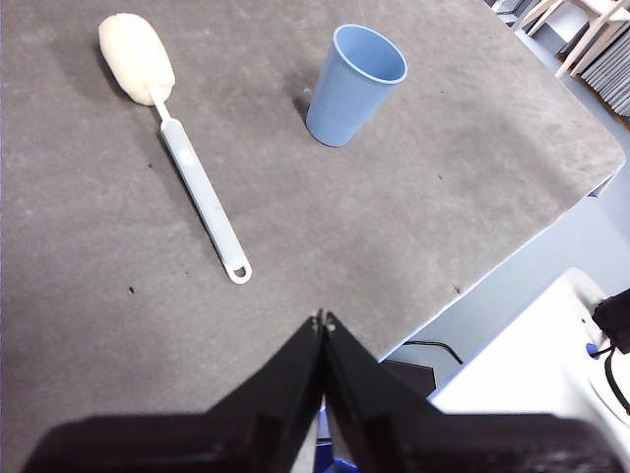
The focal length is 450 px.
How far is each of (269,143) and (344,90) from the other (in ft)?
0.322

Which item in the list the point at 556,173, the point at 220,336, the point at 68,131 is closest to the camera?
the point at 220,336

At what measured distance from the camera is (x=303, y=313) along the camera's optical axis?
384 millimetres

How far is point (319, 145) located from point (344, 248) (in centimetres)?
13.4

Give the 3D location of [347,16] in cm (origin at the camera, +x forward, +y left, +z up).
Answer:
(67.9, -3.9, 33.4)

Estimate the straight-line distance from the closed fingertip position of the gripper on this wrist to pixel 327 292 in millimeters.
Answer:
274

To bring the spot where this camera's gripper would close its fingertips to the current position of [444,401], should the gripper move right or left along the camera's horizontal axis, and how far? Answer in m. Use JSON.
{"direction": "right", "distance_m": 0.109}

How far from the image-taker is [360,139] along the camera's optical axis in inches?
21.30

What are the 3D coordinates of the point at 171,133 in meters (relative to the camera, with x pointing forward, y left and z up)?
(0.399, 0.134, 0.092)

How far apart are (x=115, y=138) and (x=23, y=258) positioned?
134 mm

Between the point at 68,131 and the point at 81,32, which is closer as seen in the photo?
the point at 68,131

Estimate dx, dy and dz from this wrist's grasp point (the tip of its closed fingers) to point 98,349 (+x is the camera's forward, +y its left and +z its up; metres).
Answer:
(0.172, 0.152, -0.049)

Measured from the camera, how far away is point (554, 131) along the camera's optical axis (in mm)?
769

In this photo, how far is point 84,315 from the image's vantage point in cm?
31.2

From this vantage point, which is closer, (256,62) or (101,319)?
(101,319)

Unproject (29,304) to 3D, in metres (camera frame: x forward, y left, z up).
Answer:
(0.301, 0.197, -0.045)

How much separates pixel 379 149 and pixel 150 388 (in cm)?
37.0

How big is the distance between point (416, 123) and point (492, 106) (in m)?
0.193

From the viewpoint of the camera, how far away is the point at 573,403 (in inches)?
18.36

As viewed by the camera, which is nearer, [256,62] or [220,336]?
[220,336]

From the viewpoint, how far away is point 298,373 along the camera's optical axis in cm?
9.3

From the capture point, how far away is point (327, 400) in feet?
0.372

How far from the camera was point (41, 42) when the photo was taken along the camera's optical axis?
417 millimetres

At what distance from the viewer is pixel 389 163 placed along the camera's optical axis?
1.772 feet

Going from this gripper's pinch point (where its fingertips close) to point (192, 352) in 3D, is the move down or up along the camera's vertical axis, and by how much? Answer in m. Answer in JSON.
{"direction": "down", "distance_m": 0.058}

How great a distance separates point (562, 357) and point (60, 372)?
18.93 inches

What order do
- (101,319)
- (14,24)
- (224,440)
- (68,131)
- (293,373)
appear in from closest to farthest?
(224,440) → (293,373) → (101,319) → (68,131) → (14,24)
